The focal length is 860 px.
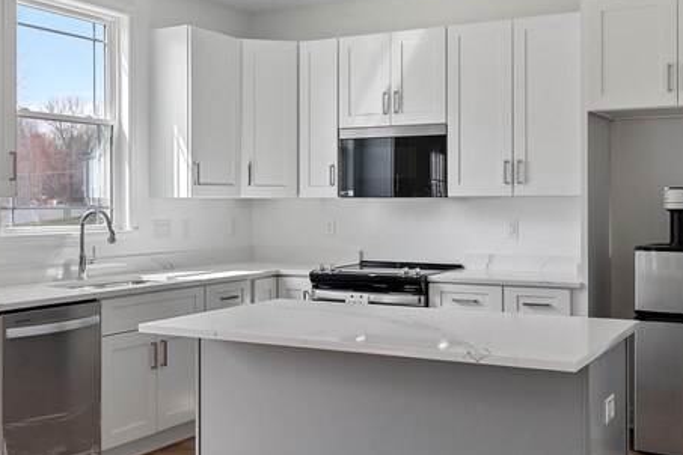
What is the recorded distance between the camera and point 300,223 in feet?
19.4

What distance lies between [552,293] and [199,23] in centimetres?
283

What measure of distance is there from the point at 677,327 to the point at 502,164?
127cm

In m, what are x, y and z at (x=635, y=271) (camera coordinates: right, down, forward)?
(1.53, 0.23, 4.52)

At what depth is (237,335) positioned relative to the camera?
2723 mm

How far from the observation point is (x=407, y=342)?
8.21ft

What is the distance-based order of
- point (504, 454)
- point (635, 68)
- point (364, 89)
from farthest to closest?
point (364, 89), point (635, 68), point (504, 454)

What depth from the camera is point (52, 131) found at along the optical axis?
4.54 m

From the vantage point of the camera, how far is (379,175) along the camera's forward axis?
17.0 ft

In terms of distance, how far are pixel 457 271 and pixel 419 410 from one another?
2.32 m

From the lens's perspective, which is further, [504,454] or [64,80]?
[64,80]

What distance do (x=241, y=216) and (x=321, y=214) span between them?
1.91 feet

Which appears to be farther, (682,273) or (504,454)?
(682,273)

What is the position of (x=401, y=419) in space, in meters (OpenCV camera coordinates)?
(0.19, 0.60, 2.70)

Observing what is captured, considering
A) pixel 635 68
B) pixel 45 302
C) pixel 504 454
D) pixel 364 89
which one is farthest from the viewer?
pixel 364 89

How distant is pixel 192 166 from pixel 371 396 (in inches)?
101

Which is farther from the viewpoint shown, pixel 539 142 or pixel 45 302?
pixel 539 142

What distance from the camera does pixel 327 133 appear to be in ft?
17.7

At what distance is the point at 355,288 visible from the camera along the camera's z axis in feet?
16.1

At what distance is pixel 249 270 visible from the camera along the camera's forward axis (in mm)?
5140

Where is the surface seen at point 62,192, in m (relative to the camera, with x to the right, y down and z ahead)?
(-1.51, -0.19, 4.60)

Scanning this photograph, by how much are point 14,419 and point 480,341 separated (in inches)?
82.5

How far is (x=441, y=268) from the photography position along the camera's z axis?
5209 mm
